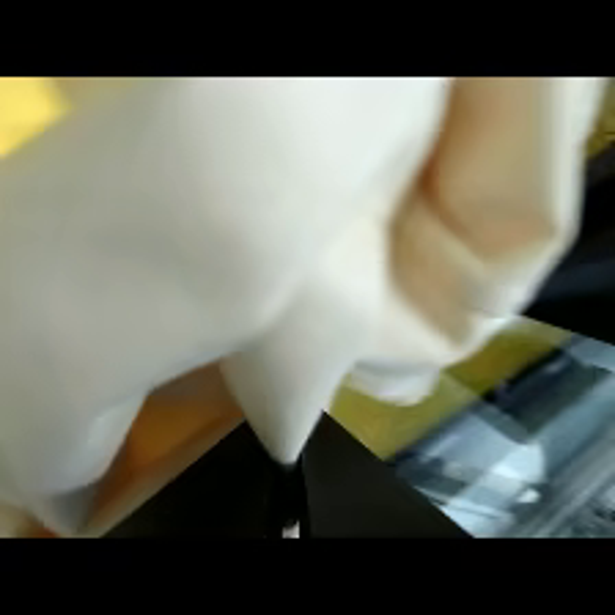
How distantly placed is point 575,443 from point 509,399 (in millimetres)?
85

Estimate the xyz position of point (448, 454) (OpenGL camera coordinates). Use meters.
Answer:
(0.089, -0.075, -0.364)

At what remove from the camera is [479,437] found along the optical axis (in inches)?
14.89

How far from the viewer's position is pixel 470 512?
37.6cm

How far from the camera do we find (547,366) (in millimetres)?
423

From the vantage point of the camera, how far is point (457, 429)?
0.37 m

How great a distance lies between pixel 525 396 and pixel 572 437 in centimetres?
6.2

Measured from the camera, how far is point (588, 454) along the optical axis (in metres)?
0.46

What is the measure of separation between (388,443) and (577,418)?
6.72 inches

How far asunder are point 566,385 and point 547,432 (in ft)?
0.12

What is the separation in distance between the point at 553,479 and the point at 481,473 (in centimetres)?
9.3

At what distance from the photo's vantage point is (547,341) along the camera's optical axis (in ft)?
1.37

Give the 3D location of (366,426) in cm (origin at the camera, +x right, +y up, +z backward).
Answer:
(3.9, -5.3, -32.4)

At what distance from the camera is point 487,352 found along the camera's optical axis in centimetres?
37.7

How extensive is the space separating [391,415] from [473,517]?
97 mm

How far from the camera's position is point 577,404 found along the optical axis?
16.97 inches

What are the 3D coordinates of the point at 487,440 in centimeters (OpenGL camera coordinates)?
(11.6, -7.1, -38.1)

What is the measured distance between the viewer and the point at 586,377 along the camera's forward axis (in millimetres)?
439
